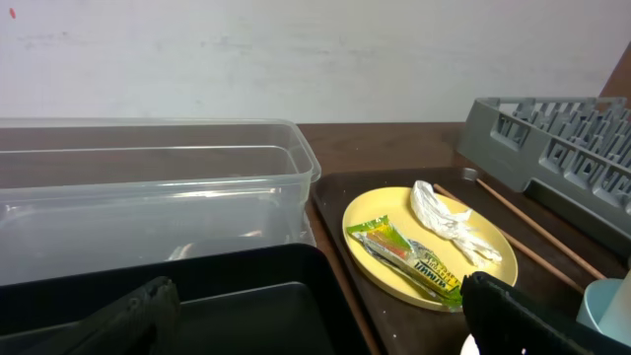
gap between jaw tips and the crinkly green-and-orange wrapper? Give it in centimetres. Answer: 25.4
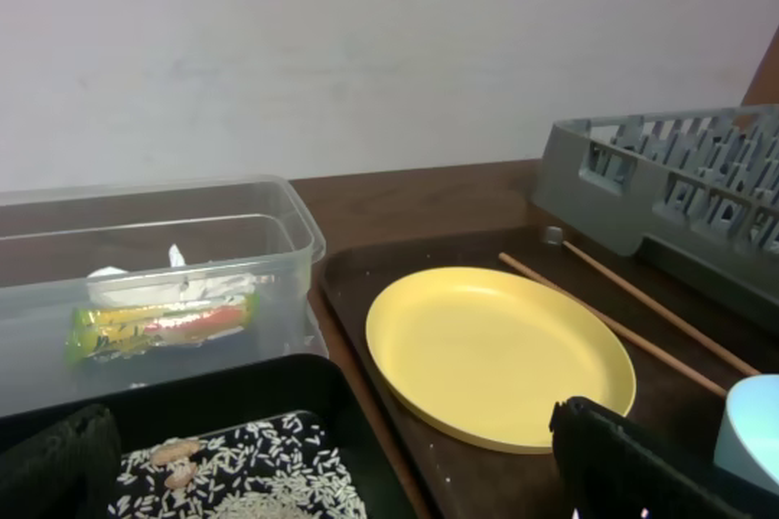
gap between jaw tips and the crinkly green-and-orange wrapper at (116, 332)? Give it in centimetres. Answer: 20.1
